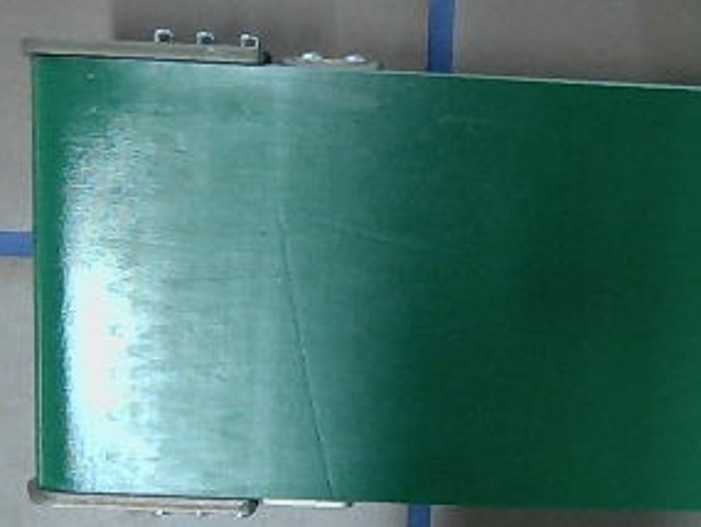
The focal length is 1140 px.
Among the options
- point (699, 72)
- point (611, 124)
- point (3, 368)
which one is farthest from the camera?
point (3, 368)

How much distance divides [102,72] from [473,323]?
5.93 inches

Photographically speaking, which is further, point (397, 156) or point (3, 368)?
point (3, 368)

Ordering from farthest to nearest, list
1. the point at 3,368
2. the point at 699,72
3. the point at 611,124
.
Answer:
the point at 3,368 → the point at 699,72 → the point at 611,124

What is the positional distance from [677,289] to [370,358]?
0.359 feet

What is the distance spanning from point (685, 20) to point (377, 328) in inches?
7.03

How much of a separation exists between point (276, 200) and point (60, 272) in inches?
3.09

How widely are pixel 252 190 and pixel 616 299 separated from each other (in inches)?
5.14

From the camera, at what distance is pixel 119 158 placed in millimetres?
396

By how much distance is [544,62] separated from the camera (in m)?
0.451

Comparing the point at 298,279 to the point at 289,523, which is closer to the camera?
the point at 298,279

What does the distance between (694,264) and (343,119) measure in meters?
0.131

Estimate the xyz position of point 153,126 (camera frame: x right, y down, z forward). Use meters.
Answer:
(-0.066, -0.046, 0.394)

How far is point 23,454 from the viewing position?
0.480 metres

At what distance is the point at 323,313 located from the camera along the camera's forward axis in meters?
0.396

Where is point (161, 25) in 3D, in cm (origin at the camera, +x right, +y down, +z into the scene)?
(-7.3, -9.3, 46.0)

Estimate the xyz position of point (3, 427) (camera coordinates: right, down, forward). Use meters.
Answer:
(-0.141, 0.067, 0.479)

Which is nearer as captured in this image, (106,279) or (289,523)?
(106,279)

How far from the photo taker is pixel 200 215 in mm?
396

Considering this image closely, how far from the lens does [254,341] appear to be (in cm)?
39.8

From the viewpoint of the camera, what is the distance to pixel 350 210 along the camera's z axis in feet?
1.287

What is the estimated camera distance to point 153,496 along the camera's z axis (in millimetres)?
405

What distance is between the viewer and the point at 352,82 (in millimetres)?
388
